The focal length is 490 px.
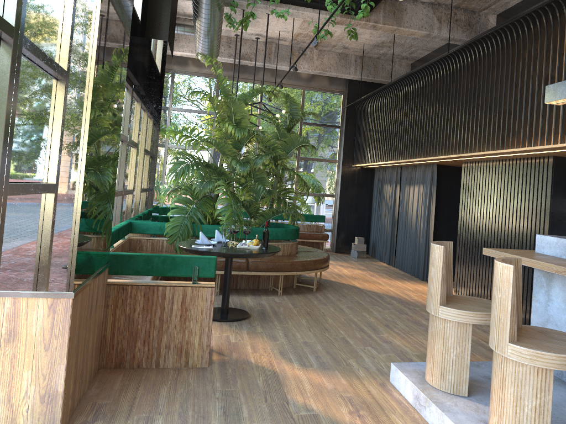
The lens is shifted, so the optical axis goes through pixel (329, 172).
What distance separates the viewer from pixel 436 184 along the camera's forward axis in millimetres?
8296

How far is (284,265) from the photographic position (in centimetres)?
641

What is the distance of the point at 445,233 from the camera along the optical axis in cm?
861

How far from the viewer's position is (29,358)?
2593 millimetres

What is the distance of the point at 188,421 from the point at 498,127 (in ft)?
15.0

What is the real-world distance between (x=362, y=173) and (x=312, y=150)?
4.43 meters

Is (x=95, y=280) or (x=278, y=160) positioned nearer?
(x=95, y=280)

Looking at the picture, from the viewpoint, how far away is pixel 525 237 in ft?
19.6

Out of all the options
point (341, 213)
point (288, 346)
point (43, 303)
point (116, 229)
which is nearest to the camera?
point (43, 303)

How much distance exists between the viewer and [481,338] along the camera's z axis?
203 inches

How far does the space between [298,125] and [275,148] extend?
151 inches

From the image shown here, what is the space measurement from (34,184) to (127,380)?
163 centimetres

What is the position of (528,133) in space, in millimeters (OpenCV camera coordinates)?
(2135, -425, 5284)

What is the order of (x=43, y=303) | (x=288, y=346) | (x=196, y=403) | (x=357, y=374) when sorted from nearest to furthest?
(x=43, y=303), (x=196, y=403), (x=357, y=374), (x=288, y=346)

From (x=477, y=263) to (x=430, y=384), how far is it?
3852 mm

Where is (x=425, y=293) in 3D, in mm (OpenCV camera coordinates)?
(1445, 1813, 7367)

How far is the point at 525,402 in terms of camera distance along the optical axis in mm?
2501

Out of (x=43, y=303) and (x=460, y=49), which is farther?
(x=460, y=49)

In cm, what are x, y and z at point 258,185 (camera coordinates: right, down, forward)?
(-99, 18, 686)

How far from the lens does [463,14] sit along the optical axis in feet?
25.4

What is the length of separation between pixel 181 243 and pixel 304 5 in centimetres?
382

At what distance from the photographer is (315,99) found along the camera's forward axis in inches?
451

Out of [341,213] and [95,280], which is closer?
[95,280]
